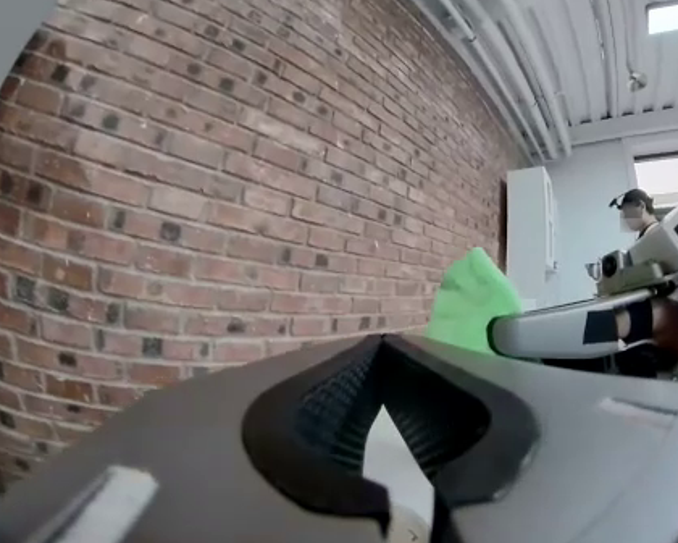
[INFO] the surface at (x=299, y=23)/the cloth seen at (x=473, y=303) closer to camera: The cloth seen at (x=473, y=303).
[INFO] the surface at (x=601, y=170) to the surface at (x=263, y=120) depth separation: 104.7 cm.
[INFO] how much farther the surface at (x=522, y=54) is than the surface at (x=465, y=10): 35.3 cm.
[INFO] measured depth of the surface at (x=325, y=92): 60.6 cm.
[INFO] the surface at (x=205, y=238) distance from viewpoint: 50.6 cm.
[INFO] the surface at (x=601, y=170) ↔ the cloth seen at (x=473, y=303) distance: 324.7 cm.
